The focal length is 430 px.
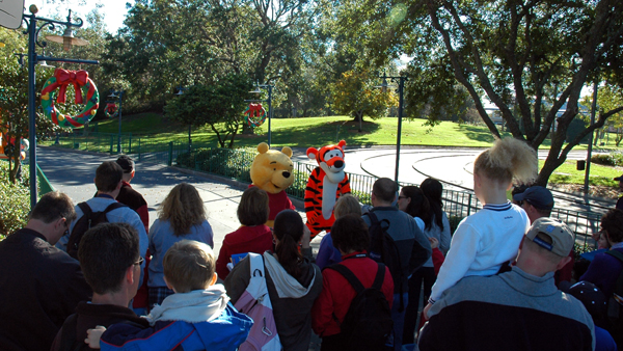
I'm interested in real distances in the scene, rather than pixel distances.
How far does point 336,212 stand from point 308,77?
56.3 meters

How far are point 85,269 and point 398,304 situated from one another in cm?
270

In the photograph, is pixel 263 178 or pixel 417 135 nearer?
pixel 263 178

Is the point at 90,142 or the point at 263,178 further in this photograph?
the point at 90,142

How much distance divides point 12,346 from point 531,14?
13.6 metres

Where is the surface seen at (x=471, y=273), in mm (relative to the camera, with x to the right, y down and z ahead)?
(972, 594, 2602)

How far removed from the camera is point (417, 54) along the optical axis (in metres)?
14.3

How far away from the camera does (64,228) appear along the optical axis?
9.82 ft

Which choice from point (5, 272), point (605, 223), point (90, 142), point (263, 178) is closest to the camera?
point (5, 272)

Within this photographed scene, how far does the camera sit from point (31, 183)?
6.50 meters

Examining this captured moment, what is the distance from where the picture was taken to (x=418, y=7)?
12086 mm

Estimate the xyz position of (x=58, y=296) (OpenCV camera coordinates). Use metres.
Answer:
(-1.54, 0.73, 2.61)

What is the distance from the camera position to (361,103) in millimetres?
37250

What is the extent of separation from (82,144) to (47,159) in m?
8.40

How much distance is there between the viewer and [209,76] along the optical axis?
3259 centimetres

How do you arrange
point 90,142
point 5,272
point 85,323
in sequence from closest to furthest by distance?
point 85,323 → point 5,272 → point 90,142

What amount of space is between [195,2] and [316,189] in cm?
2984

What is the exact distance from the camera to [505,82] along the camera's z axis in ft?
46.6

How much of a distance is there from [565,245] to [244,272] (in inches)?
76.4

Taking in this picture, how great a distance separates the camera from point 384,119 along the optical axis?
50.9 m

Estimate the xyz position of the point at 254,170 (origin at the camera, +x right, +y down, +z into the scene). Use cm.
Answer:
(-93, -8, 708)

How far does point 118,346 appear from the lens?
76.7 inches

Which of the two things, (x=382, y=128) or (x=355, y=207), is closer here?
(x=355, y=207)
